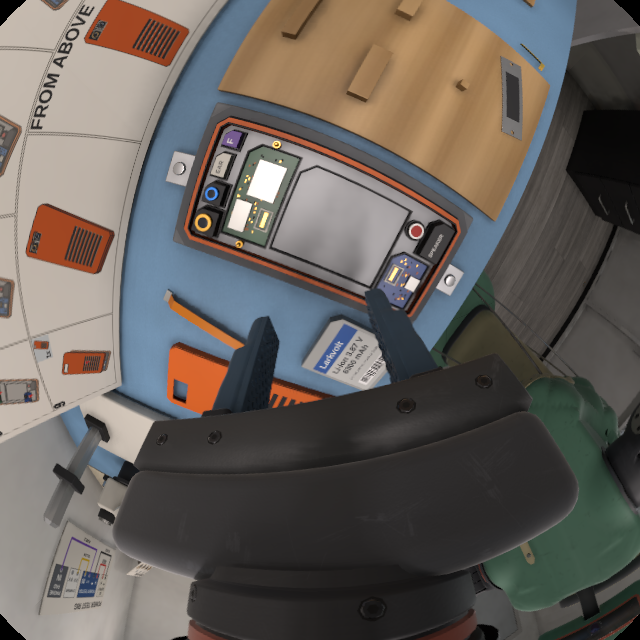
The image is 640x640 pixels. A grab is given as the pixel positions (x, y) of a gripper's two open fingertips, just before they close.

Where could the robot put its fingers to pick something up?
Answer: [[343, 63], [393, 85]]

